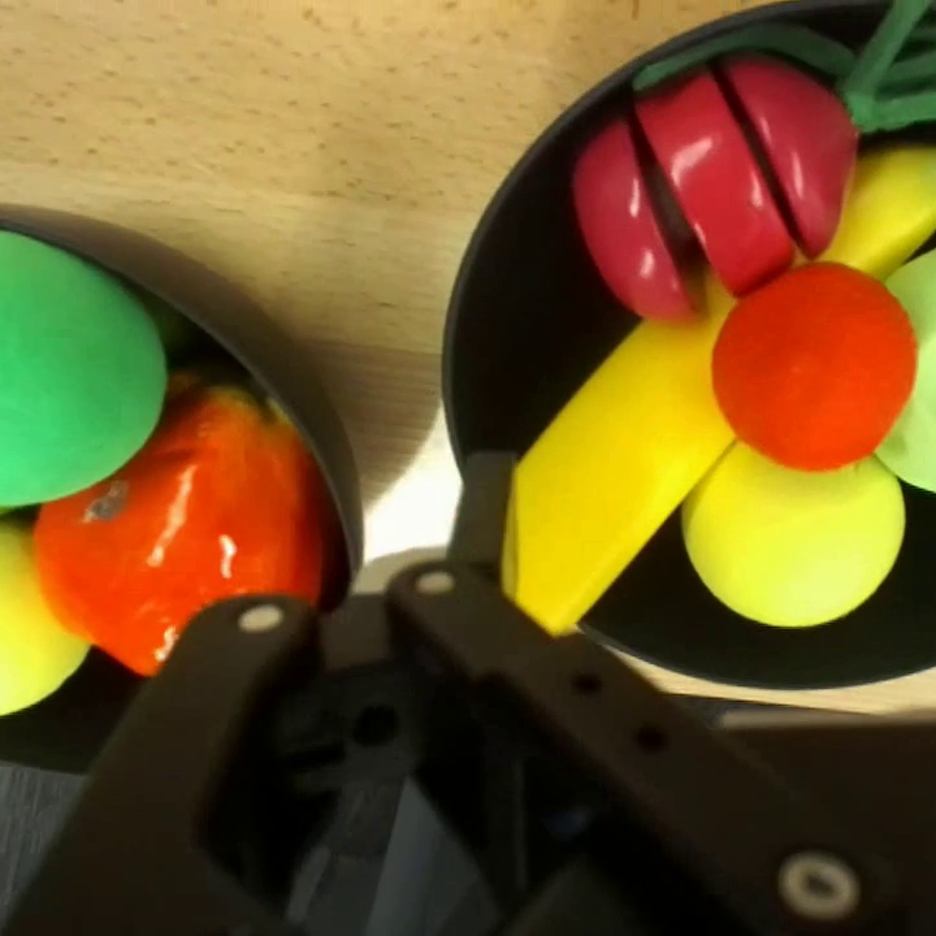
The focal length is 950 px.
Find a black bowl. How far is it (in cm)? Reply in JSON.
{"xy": [518, 330], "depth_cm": 24.4}
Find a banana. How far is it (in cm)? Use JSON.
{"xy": [615, 469], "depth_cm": 23.1}
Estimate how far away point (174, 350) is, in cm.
25.7
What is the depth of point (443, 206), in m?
0.269
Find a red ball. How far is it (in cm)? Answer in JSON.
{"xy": [814, 368], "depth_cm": 20.2}
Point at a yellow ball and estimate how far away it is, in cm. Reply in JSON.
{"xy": [796, 553], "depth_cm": 25.4}
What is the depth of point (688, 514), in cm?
26.7
